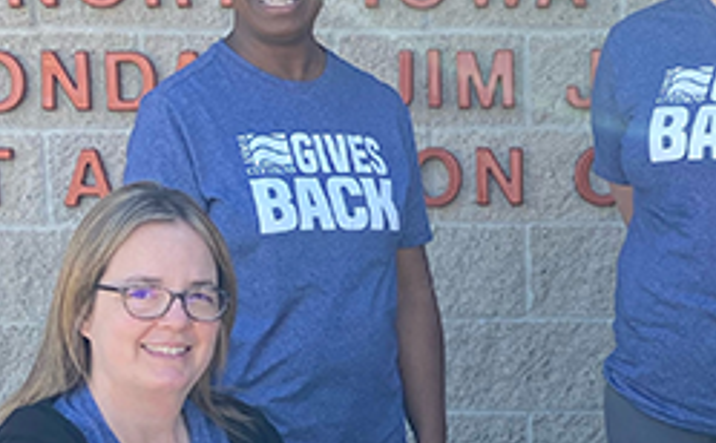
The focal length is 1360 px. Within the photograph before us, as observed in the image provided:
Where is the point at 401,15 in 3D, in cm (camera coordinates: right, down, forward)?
(11, -52, 346)

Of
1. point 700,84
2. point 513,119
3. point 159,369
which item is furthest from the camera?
point 513,119

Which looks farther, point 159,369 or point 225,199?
point 225,199

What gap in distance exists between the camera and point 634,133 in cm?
236

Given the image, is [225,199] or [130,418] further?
[225,199]

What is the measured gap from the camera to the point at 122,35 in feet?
11.6

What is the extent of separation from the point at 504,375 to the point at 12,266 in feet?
4.19

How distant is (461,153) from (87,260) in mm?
1768

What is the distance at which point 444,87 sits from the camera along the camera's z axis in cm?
346

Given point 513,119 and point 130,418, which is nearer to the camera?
point 130,418

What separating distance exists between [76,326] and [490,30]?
6.02 feet

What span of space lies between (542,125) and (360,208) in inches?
47.5

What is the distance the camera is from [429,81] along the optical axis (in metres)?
3.45

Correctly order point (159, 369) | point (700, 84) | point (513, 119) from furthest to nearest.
point (513, 119) > point (700, 84) > point (159, 369)

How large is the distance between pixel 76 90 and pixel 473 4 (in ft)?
3.31

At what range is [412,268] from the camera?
259 centimetres

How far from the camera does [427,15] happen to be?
344cm

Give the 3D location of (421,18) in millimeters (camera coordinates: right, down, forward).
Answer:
(161, -508, 3448)

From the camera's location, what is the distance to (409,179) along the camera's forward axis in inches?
97.8

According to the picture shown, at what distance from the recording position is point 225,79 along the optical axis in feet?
7.83

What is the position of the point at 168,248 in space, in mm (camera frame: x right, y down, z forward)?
(-243, 36, 1825)

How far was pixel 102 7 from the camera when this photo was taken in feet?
11.5

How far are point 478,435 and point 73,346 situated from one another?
1.86 metres
